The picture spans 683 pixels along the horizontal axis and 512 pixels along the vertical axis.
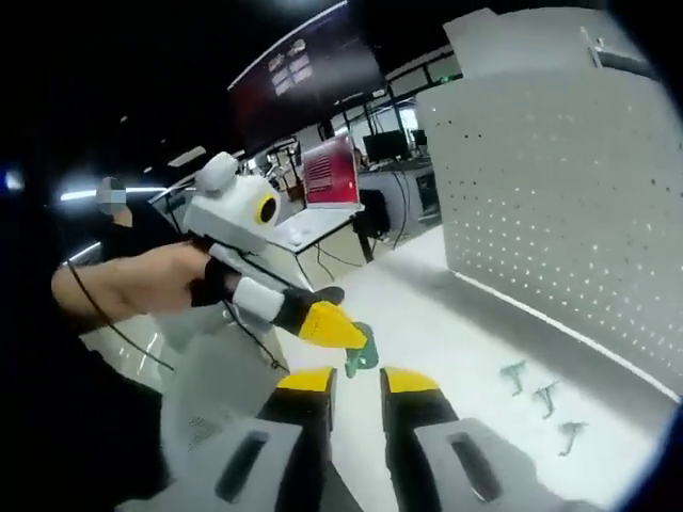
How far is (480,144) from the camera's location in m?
0.26

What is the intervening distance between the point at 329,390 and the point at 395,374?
32 mm

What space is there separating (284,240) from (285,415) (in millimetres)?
652

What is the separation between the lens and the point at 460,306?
0.38 m

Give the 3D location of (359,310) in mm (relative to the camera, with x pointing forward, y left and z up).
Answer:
(453, -9, -99)

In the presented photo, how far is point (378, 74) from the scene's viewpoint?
407 millimetres

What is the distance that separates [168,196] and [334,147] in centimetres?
622.9

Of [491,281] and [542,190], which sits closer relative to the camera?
[542,190]

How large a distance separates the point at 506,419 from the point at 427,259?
0.42 metres

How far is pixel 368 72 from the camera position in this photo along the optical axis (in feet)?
1.35

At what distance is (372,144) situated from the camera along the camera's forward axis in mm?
2629

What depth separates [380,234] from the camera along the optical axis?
8.782 ft

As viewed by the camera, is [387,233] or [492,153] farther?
[387,233]

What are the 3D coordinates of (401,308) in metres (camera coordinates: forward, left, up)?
(0.423, -0.090, -0.090)

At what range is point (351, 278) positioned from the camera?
1.871ft

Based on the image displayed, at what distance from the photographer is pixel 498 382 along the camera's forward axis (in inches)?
8.88

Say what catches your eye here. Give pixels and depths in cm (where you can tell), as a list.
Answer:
- red-lit laptop (331,171): 72.3 cm
- white perforated mounting plate (566,213)

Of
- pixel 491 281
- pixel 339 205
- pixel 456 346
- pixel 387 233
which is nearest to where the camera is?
pixel 456 346
